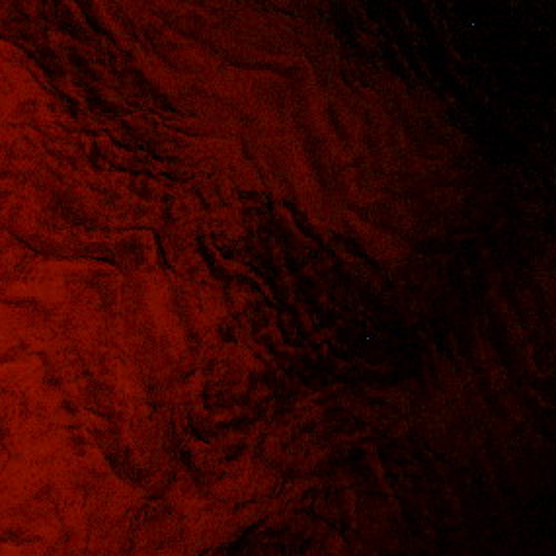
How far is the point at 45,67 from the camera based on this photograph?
2.59m

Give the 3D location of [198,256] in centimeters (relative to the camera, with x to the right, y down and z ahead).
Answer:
(-36, -11, 276)

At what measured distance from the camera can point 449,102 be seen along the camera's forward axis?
386cm

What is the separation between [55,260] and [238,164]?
101 cm

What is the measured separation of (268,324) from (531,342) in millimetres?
1656

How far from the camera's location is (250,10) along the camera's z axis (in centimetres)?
325

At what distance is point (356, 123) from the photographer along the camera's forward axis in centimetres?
340

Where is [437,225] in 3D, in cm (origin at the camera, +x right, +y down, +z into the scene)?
(88, -31, 357)

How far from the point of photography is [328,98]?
335 centimetres

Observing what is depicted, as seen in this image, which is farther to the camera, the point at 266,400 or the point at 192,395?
the point at 266,400

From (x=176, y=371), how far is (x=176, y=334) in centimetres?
15

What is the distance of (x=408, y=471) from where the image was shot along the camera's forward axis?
3.08 meters

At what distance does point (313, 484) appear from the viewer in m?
2.79

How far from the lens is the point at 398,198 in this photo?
137 inches

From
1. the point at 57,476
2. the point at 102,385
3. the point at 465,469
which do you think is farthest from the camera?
the point at 465,469

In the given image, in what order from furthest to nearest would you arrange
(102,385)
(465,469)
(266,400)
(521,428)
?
(521,428) → (465,469) → (266,400) → (102,385)

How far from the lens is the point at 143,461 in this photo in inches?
96.5

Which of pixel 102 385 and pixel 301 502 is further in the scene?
pixel 301 502

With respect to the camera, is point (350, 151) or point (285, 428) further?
point (350, 151)

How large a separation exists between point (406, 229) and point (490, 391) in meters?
0.94

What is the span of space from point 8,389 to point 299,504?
1.29m

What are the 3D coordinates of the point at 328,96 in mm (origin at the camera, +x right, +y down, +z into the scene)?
(270, -994, 3349)

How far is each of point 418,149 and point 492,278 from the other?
2.71 feet
